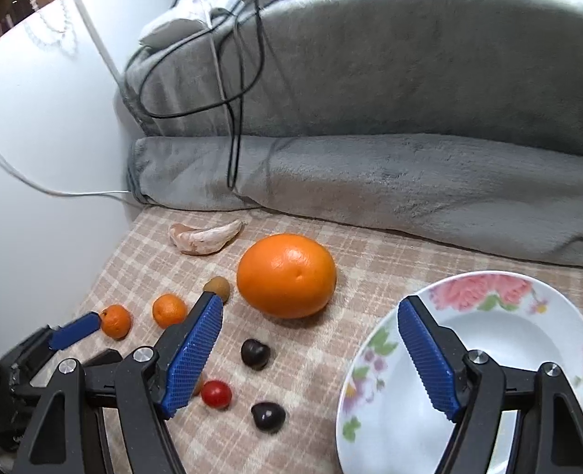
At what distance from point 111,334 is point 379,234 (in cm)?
30.5

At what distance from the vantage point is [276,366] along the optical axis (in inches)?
8.20

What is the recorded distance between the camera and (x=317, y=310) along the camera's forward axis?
205 millimetres

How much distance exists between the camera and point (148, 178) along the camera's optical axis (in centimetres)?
38.4

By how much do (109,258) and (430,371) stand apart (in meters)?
0.452

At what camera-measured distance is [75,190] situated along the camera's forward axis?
13.36 inches

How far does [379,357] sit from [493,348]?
8.3 cm

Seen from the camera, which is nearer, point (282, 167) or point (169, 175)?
point (282, 167)

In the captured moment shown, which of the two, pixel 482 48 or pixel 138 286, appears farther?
pixel 138 286

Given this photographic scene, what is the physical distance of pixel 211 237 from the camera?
0.296m

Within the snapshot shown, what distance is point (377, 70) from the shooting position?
0.615ft

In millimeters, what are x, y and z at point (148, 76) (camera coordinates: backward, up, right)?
(-303, 212, -197)

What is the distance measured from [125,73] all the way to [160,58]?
4.32 inches

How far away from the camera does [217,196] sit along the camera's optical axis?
337mm

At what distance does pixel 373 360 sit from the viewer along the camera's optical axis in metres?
0.161

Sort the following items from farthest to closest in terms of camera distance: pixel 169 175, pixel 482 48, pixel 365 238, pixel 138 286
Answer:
pixel 169 175 → pixel 138 286 → pixel 365 238 → pixel 482 48

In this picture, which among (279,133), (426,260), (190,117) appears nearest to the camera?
(426,260)

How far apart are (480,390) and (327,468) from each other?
0.506 feet

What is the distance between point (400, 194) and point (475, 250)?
0.272ft

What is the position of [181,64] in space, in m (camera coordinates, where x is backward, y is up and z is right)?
(-0.270, 0.198, -0.131)

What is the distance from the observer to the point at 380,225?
0.245 metres

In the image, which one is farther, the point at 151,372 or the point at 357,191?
the point at 357,191

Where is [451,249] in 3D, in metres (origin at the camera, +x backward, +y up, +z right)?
(-0.216, -0.012, 0.136)
